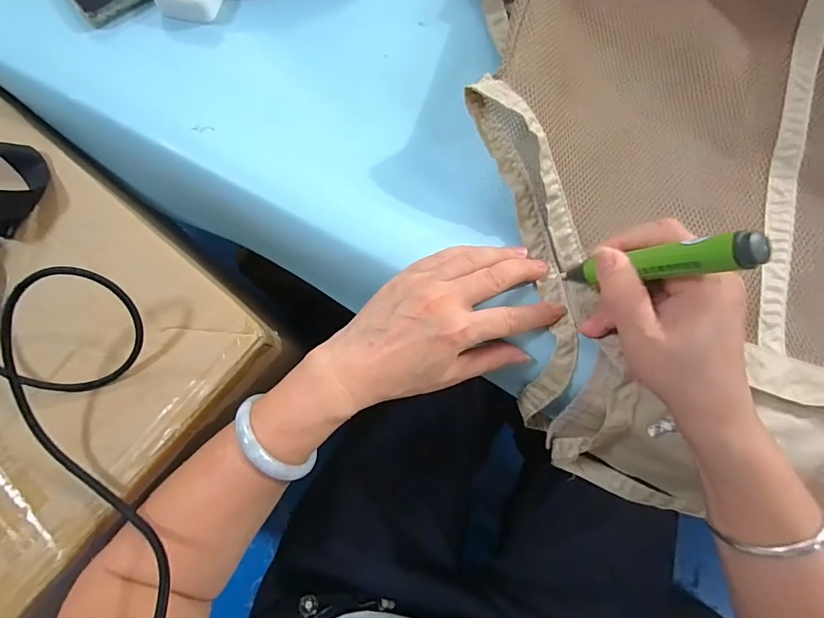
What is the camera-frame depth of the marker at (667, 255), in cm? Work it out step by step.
Opposite edges: (563, 275), (772, 249)
Physical size parallel to the image plane ≈ 12.7 cm
Size in the image = √((772 − 563)² + (275 − 249)²) = 211 px
Focal length ≈ 410 px
Distance = focal length × physical size / size in the image = 410 × 12.7 / 211 = 24.7 cm
